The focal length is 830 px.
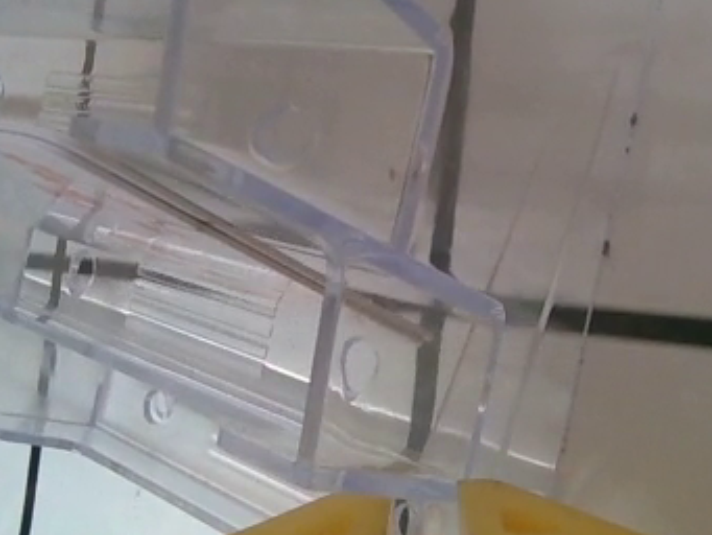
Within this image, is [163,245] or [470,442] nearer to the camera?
[470,442]

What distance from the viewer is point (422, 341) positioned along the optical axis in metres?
0.128

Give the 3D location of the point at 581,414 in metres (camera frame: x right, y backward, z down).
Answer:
(0.031, -0.112, 0.020)

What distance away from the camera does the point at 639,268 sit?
0.108 m

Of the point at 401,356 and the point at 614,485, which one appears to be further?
the point at 401,356

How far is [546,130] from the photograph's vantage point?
0.118 m

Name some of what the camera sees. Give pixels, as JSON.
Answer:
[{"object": "clear plastic box", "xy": [264, 88]}]

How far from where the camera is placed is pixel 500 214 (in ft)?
0.398

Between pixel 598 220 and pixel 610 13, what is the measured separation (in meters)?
0.030

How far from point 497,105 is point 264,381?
6.5 cm

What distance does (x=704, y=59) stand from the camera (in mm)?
105

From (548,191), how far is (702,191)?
0.071ft

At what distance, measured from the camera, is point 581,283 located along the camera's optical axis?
0.370 feet

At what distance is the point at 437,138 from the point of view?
12.9cm

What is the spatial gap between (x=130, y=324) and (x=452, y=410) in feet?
0.265

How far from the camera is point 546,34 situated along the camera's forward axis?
120 millimetres

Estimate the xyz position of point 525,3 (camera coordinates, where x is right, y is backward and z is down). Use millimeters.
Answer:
(26, -123, -40)

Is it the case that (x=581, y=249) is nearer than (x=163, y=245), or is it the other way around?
(x=581, y=249)
